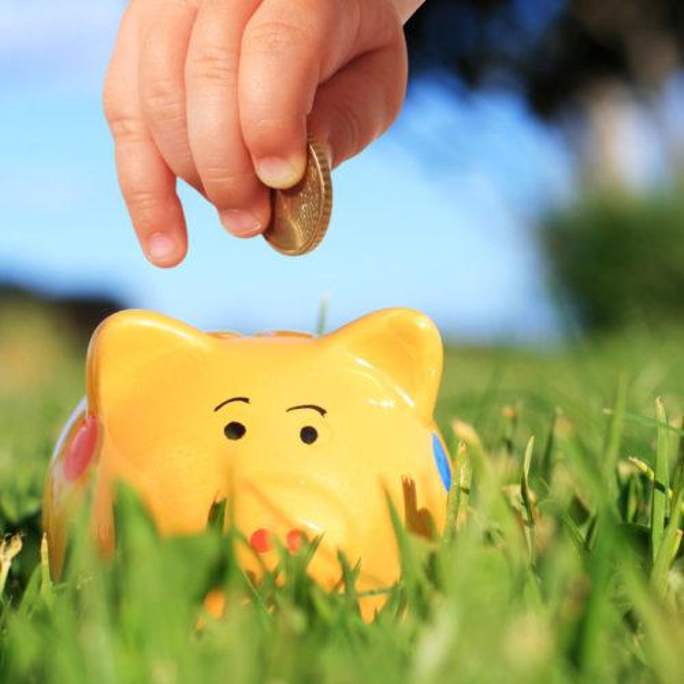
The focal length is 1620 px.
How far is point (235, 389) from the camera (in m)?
0.281
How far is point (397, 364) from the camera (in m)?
0.295
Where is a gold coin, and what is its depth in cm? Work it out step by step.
Position in the image: (303, 207)
Edge pixels: (285, 253), (323, 148)
Span in the image = √((323 - 285)² + (253 - 148)²) = 112 px
Physical span ≈ 2.2 cm
Distance = focal length × physical span / span in the image = 1620 × 2.2 / 112 = 31.8 cm
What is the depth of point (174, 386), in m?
0.286
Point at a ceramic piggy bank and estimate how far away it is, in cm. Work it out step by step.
Position in the image: (263, 435)
Edge pixels: (66, 430), (443, 446)
Span in the image = √((443 - 66)² + (446 - 430)²) = 377 px
Physical span ≈ 6.5 cm
Distance = focal length × physical span / span in the image = 1620 × 6.5 / 377 = 27.9 cm
